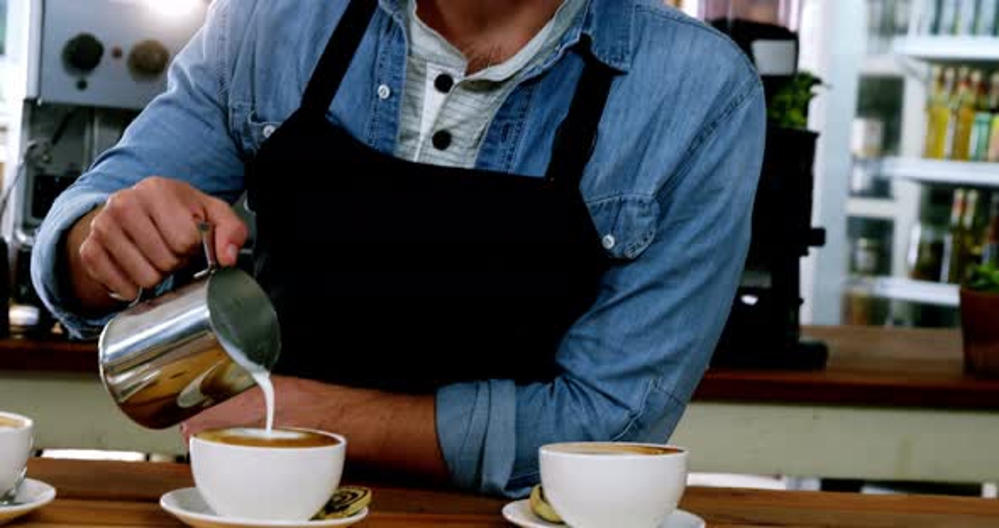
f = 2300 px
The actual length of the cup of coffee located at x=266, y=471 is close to 0.10 m.
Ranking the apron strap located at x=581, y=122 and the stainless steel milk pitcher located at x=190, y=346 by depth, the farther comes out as the apron strap.
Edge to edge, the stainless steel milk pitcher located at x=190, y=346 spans 0.09 m.
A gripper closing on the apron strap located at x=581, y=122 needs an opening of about 0.03 m.
